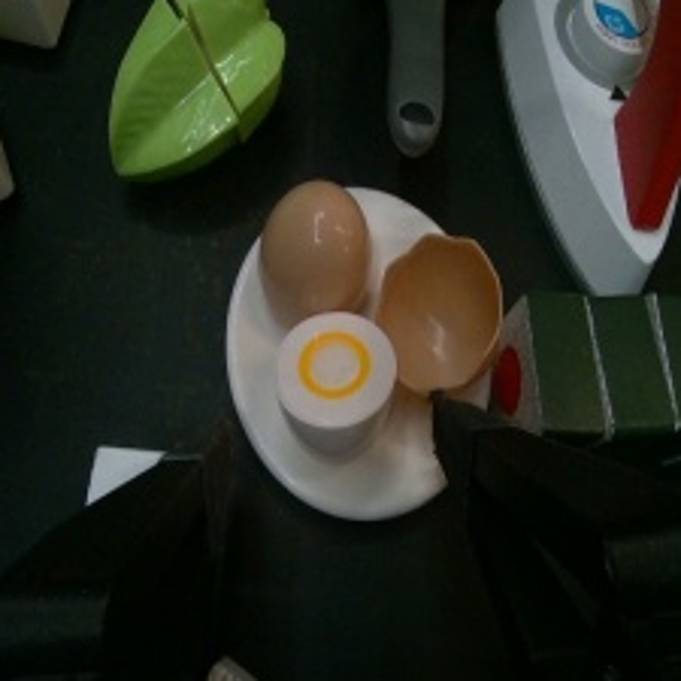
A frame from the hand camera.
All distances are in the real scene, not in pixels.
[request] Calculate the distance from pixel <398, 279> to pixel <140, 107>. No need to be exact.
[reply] 0.11 meters
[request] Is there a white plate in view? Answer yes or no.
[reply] yes
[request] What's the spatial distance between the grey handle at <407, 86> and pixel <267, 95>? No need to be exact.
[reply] 0.06 meters
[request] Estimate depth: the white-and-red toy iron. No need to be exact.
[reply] 0.21 meters
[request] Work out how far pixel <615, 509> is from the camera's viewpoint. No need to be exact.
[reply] 0.08 meters
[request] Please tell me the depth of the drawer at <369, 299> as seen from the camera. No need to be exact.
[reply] drawer not found
